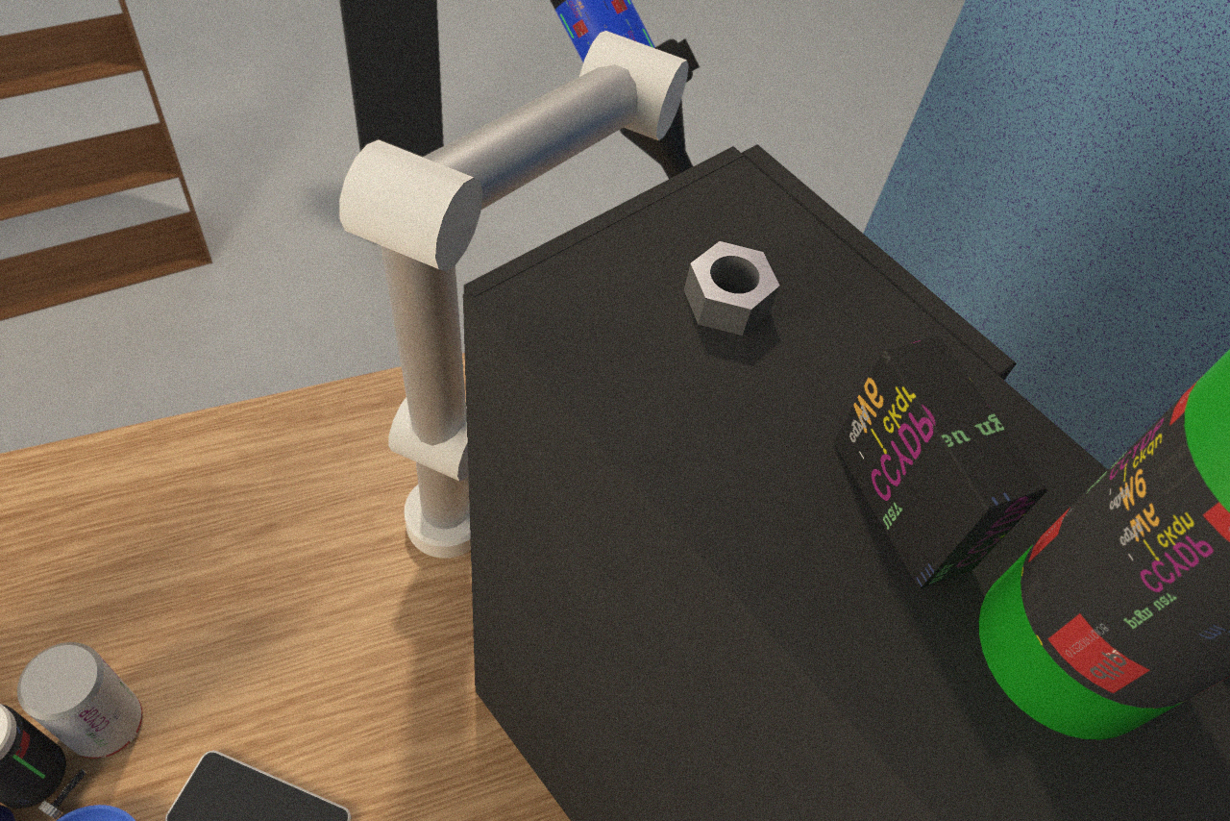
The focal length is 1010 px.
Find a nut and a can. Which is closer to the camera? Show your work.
Nut: at (736, 273), depth ≈ 50.3 cm
Can: at (80, 700), depth ≈ 81.7 cm
Depths: 50.3 < 81.7
Closer: nut
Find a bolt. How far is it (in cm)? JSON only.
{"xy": [61, 797], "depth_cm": 87.5}
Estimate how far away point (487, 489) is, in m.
0.615
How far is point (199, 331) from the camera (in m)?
2.176
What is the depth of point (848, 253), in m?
0.531
